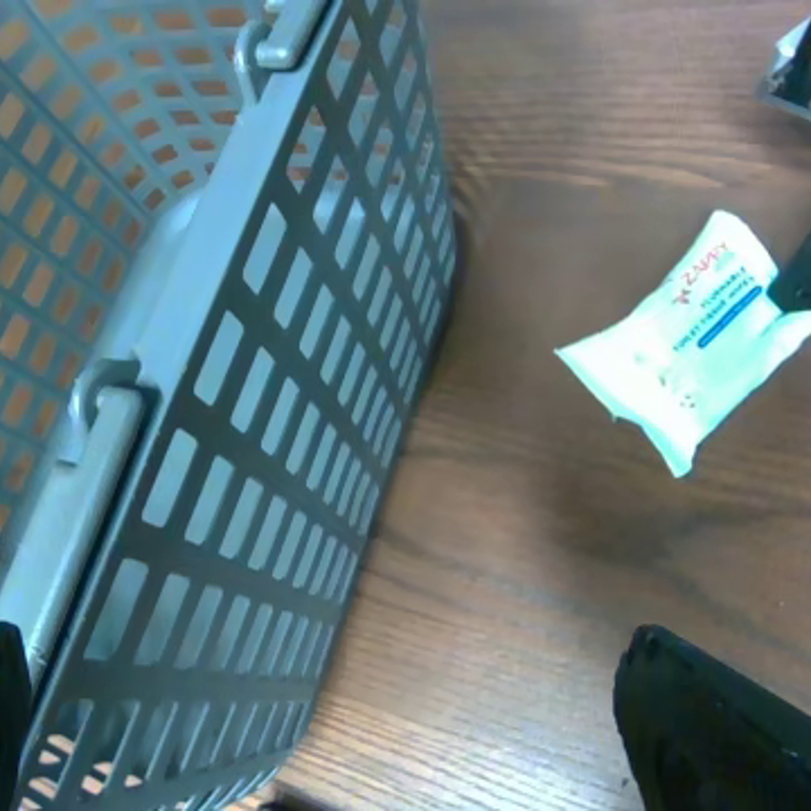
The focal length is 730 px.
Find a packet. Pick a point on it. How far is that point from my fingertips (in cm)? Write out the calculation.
Where the fingertips would meet: pixel (308, 665), depth ≈ 9.5 cm
Packet: pixel (674, 368), depth ≈ 36.9 cm
Forward = object depth - fingertip depth = 36.9 - 9.5 = 27.4 cm
Right of the fingertips ≈ 18.2 cm
Down from the fingertips ≈ -5.3 cm
Straight-line distance = sqrt(forward^2 + right^2 + down^2) = sqrt(27.4^2 + 18.2^2 + (-5.3)^2) = 33.3 cm
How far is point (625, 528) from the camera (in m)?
0.374
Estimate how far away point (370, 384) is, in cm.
32.8
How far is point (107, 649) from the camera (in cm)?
16.5
